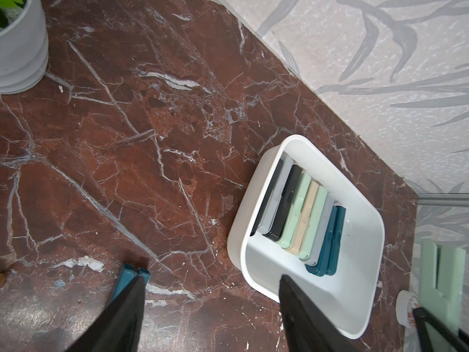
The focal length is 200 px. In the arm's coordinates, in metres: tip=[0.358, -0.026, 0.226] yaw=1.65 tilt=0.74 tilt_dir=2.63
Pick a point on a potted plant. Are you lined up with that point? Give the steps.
Potted plant: at (1, 61)
Spot straight below the gripper: (143, 229)
Gap right in the picture ≈ -0.132 m
Gap up in the picture ≈ 0.146 m
Picture right, in the arm's axes = (cos(yaw), sin(yaw)) = (cos(1.65), sin(1.65)) = (-0.079, 0.997)
Picture up, in the arm's axes = (-sin(yaw), cos(yaw)) = (-0.997, -0.079)
Move = gap right * picture right + gap up * picture up = -0.132 * (-0.079, 0.997) + 0.146 * (-0.997, -0.079) = (-0.135, -0.143) m
Target = tip + move = (0.358, -0.026) + (-0.135, -0.143) = (0.223, -0.169) m
Length of the move = sqrt((-0.135)^2 + (-0.143)^2) = 0.197 m
Lined up (within 0.02 m)? 0.197 >= 0.02, so no
